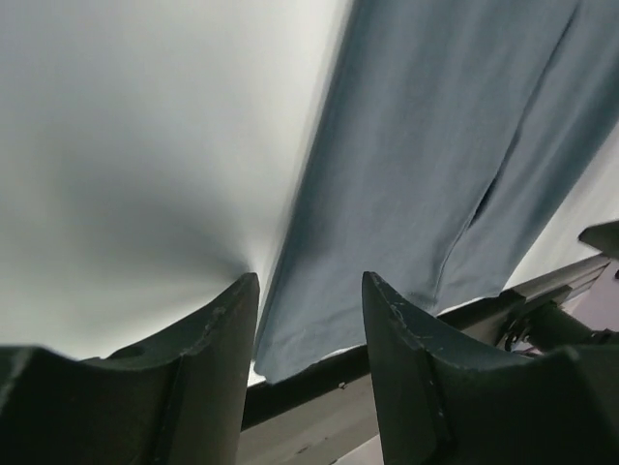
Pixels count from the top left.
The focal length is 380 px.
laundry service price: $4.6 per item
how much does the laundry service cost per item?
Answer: $4.6 per item
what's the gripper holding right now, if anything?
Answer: it doesn't look like it's holding anything, since the fingers are open.
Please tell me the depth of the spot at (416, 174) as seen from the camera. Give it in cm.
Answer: 16.8
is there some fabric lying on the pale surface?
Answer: yes, there is
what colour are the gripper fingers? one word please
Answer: black
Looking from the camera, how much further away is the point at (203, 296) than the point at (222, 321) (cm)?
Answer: 3.8
